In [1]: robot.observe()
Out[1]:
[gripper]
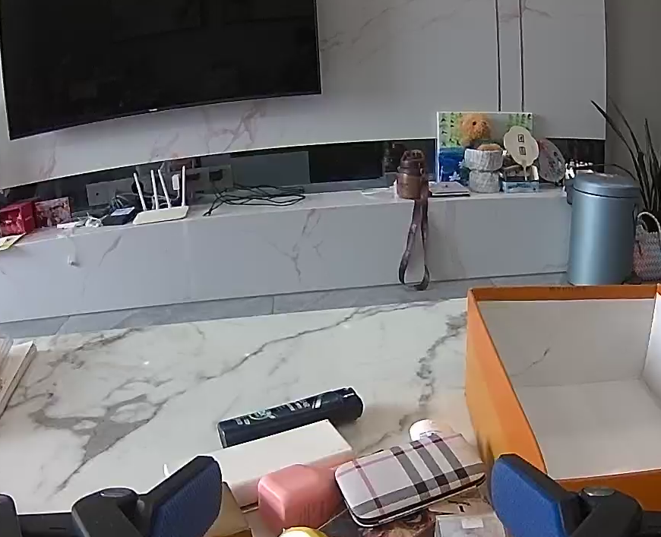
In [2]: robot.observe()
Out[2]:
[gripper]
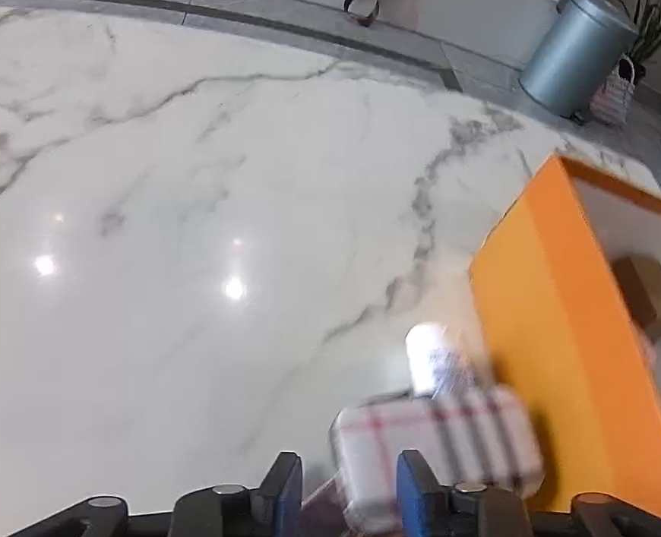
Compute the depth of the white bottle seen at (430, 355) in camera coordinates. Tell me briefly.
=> The depth is 305 mm.
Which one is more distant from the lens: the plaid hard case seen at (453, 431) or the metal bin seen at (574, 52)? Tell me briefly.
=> The metal bin is the farther one.
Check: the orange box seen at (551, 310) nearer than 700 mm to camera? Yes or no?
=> yes
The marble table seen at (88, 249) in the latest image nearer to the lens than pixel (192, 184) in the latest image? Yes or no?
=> yes
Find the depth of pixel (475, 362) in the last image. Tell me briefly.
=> Approximately 349 mm.
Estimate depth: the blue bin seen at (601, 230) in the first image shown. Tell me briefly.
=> Looks like 1762 mm.
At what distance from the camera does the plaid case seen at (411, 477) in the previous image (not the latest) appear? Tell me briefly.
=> I'd estimate 378 mm.
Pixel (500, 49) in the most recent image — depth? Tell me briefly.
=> Somewhere near 1744 mm.
